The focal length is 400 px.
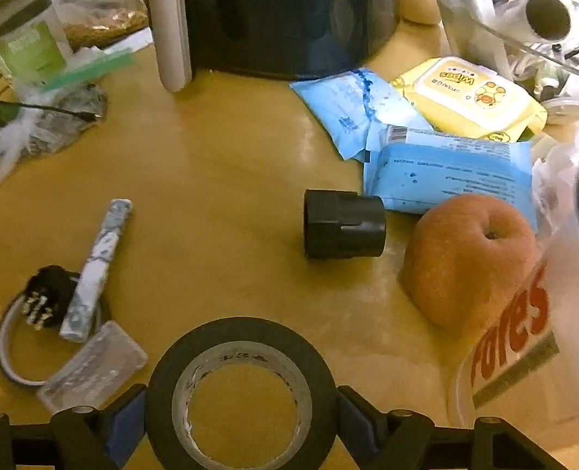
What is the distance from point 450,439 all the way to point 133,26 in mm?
585

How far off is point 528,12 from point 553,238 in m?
0.169

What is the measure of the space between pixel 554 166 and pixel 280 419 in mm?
258

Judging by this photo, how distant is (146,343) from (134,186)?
0.453 ft

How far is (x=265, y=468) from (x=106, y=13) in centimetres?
61.0

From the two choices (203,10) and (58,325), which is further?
(203,10)

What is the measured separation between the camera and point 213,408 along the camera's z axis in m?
0.205

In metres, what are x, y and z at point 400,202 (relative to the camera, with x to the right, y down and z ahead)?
(0.073, -0.023, 0.262)

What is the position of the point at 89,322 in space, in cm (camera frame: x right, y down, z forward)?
(-11.9, 5.0, 21.8)

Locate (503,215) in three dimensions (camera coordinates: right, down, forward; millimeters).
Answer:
(115, -14, 197)

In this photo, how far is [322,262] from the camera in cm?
26.0

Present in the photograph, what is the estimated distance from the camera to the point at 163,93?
0.391 meters

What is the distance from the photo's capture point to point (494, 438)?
0.247ft

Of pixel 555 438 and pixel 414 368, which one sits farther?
pixel 414 368

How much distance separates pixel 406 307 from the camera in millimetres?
239

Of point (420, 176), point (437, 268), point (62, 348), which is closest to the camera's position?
point (437, 268)

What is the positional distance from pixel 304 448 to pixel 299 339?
3.8cm

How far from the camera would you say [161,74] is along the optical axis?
33.3cm

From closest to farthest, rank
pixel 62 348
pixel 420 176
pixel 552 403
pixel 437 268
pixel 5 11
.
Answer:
pixel 552 403 → pixel 437 268 → pixel 62 348 → pixel 420 176 → pixel 5 11

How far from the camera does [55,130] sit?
1.144 feet

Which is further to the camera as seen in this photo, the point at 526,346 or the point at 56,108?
the point at 56,108

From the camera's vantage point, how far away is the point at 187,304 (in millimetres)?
245

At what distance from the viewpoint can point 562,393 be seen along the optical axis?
10.6 centimetres
